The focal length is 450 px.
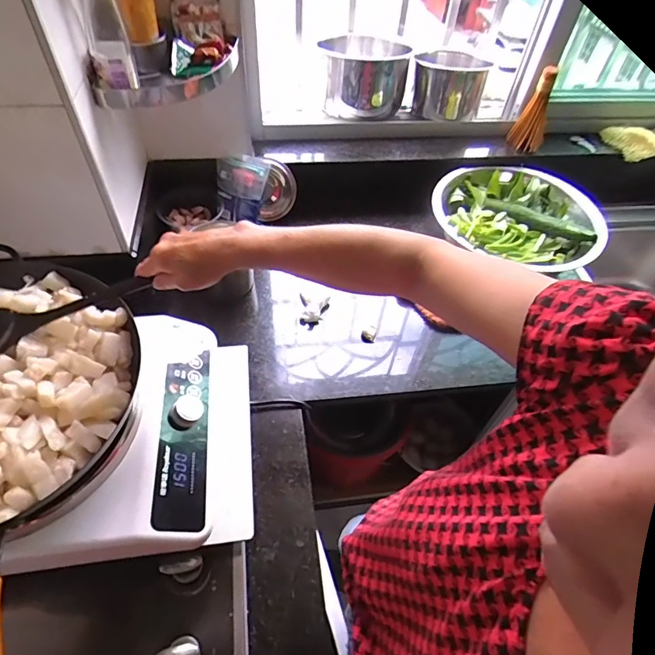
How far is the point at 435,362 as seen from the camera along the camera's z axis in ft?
2.637

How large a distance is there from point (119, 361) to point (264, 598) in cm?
34.7

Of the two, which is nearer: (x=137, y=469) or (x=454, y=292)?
(x=454, y=292)

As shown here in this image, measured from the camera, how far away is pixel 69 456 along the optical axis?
1.541 feet

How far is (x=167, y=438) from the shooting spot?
1.815 ft

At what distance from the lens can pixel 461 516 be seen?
1.101 feet

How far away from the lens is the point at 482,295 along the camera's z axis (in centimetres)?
37.8

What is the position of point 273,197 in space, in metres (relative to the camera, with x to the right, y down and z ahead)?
(-0.121, -0.292, 1.005)

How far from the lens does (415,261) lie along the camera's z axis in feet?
1.421

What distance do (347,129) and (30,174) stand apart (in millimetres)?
684

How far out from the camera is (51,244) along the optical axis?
731 millimetres

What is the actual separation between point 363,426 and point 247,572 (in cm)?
55.4

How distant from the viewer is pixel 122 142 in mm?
733

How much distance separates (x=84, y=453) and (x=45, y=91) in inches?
17.39

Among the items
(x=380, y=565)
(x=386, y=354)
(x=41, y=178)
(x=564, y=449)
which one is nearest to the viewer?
(x=564, y=449)

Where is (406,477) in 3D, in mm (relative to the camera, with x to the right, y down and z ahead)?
(232, 445, 1323)

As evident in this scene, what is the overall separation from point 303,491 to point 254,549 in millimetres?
102

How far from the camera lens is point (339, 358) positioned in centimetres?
231.3

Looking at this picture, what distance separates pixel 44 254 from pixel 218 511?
0.507 meters

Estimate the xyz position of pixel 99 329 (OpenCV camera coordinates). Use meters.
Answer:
(-0.279, 0.003, 0.548)

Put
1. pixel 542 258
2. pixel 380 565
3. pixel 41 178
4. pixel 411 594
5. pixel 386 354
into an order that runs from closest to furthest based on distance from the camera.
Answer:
pixel 411 594
pixel 380 565
pixel 41 178
pixel 542 258
pixel 386 354

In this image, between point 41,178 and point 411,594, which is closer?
point 411,594

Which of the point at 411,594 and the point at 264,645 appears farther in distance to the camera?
the point at 264,645
